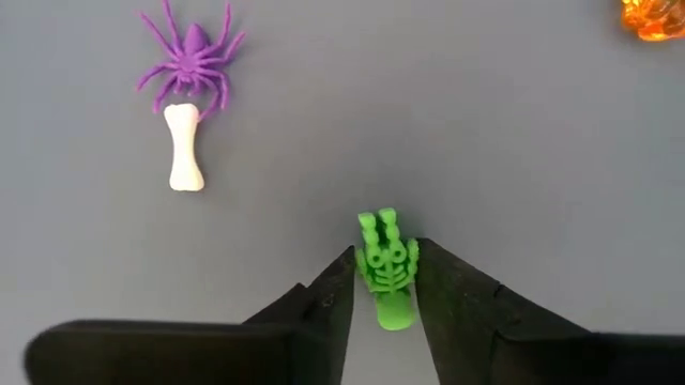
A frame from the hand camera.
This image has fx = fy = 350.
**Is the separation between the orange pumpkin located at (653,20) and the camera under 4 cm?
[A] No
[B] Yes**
A

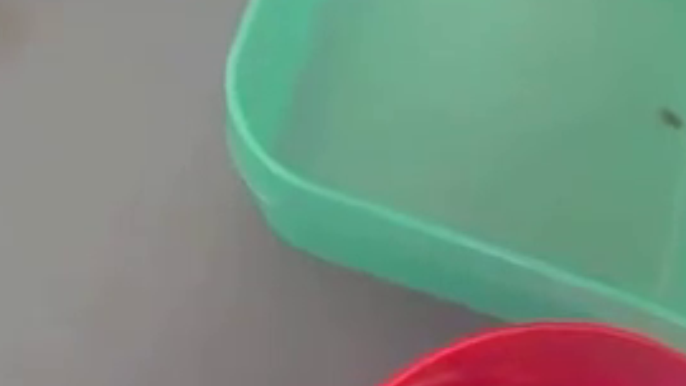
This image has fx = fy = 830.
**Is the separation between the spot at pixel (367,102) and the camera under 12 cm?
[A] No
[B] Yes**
A

